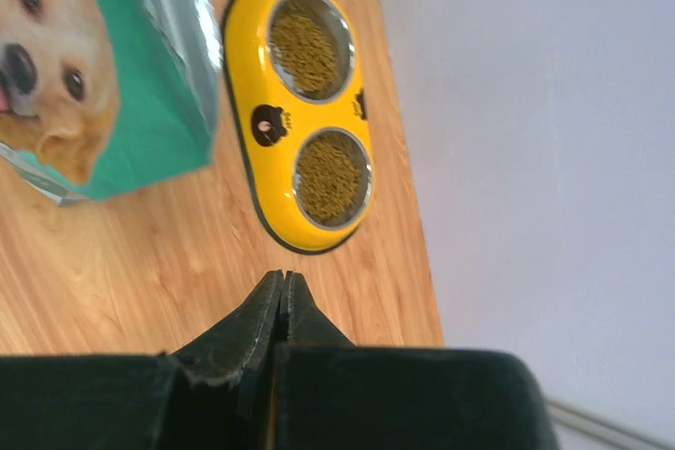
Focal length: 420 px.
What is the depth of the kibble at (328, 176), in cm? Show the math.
Physical span ≈ 12.7 cm
Edge pixels: (328, 133), (328, 225)
Span in pixels = 225 - 133 = 92 px
Depth = focal length × physical span / span in pixels = 420 × 12.7 / 92 = 58.0 cm
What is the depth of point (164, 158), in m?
0.181
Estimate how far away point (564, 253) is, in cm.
56.4
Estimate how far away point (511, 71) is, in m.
0.535
